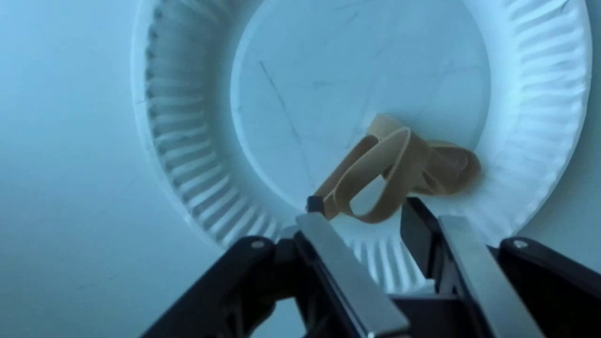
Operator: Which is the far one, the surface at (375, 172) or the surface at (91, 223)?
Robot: surface at (91, 223)
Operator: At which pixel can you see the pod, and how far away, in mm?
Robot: Pod not visible.
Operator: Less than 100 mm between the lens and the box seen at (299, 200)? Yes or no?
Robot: Box not visible.
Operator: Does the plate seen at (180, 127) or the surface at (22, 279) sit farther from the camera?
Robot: surface at (22, 279)
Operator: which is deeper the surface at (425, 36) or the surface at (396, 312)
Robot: surface at (425, 36)
